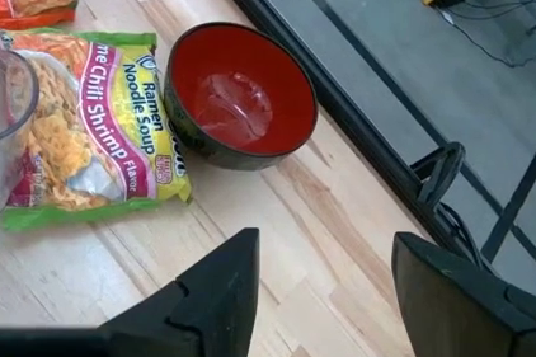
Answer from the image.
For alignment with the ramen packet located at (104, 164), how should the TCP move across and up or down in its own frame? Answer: Left: 12.5 centimetres and down: 2.6 centimetres.
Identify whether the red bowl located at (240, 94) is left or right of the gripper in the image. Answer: left
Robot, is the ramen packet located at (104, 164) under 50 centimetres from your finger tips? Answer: Yep.
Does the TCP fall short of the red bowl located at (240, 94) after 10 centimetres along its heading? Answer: Yep.
